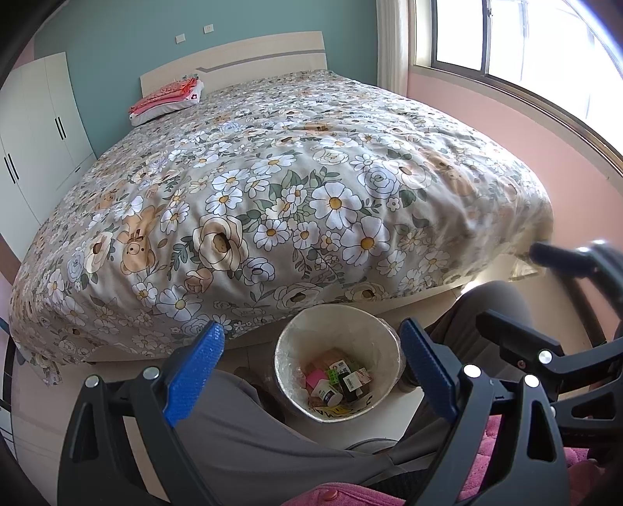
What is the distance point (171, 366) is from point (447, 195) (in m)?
0.433

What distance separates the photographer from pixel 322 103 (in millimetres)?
797

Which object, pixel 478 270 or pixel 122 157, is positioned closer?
pixel 478 270

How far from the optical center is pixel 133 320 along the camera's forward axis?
1.113 feet

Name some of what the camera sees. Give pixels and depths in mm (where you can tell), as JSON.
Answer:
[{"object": "round cream waste bin", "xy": [331, 320], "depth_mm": 539}, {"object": "window", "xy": [525, 46]}, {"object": "floral cover", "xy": [295, 187], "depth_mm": 359}]

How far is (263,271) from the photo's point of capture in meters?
0.351

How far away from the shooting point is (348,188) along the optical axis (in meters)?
0.354

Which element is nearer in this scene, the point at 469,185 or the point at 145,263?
the point at 145,263

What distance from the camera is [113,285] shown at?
0.991 feet

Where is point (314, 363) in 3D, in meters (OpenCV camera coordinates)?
(0.002, 0.314, 0.667)

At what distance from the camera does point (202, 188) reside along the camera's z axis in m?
0.379

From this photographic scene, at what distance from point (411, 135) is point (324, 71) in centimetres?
179.8

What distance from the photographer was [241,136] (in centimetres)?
58.4

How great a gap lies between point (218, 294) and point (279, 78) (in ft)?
6.564

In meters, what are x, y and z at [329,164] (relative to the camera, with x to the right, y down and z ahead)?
(0.026, -0.163, 0.385)

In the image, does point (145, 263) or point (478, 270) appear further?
point (478, 270)

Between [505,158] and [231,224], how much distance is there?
0.691m

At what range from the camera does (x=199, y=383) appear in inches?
3.17
